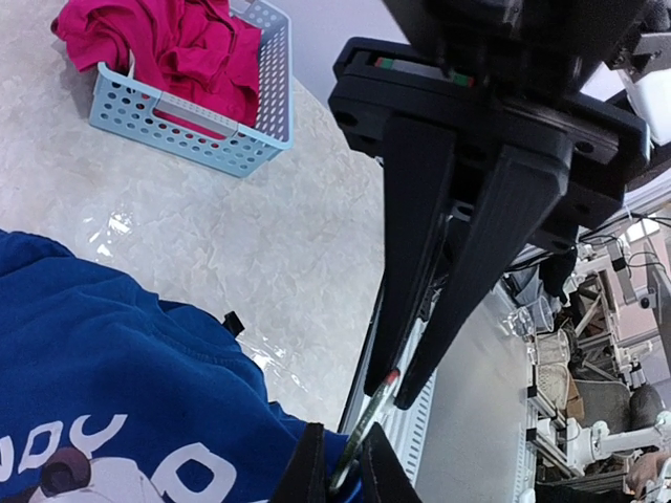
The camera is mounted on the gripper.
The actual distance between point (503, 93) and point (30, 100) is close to 0.396m.
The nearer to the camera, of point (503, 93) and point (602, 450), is point (503, 93).
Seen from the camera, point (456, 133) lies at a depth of 0.086m.
